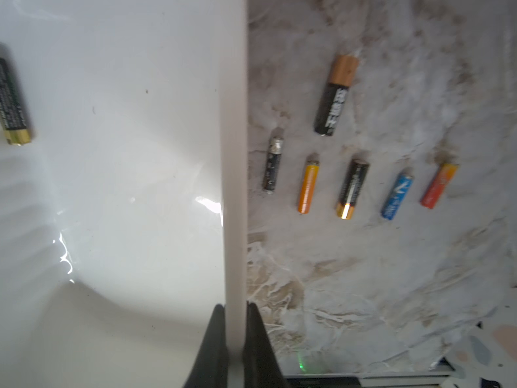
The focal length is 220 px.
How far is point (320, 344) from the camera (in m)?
0.305
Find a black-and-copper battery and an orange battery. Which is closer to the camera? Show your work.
Black-and-copper battery: pixel (358, 168), depth ~ 17.9 cm
Orange battery: pixel (447, 170), depth ~ 19.9 cm
Comparison: 17.9 < 19.9
Closer: black-and-copper battery
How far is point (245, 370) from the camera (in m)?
0.065
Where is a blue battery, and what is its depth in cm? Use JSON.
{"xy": [404, 180], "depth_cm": 19.6}
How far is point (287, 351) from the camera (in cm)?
29.8
